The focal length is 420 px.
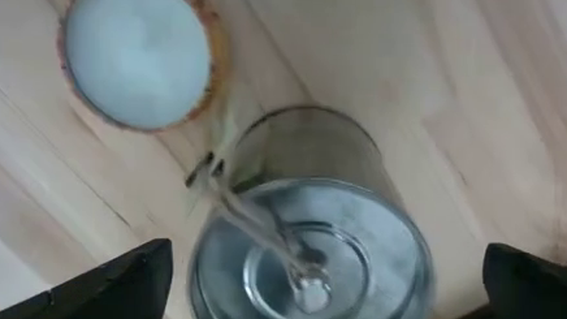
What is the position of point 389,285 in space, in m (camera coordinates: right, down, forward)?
(0.034, 0.040, 0.132)

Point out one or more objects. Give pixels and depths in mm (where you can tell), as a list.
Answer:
- orange tealight cup [137, 47]: 163 mm
- silvery glass jar [310, 263]

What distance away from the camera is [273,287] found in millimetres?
132

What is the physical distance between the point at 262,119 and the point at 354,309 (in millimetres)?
100

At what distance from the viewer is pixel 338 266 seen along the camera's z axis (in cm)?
12.8

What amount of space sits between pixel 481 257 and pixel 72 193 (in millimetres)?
219

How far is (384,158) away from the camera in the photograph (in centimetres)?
20.4

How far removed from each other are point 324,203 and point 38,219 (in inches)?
6.99

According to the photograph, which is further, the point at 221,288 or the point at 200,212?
the point at 200,212

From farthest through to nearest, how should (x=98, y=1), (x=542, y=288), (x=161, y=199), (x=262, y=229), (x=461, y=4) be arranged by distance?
(x=161, y=199) > (x=461, y=4) > (x=98, y=1) > (x=262, y=229) > (x=542, y=288)

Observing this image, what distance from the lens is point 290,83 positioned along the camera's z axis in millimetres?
195

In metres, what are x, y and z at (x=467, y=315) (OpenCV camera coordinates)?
(0.106, 0.090, 0.235)

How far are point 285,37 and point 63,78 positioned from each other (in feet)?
0.343

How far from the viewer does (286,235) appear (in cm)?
12.4

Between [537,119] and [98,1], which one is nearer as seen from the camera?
[98,1]

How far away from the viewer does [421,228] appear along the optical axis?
218 millimetres

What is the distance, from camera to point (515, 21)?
0.595 ft

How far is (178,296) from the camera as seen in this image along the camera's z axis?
0.239 metres
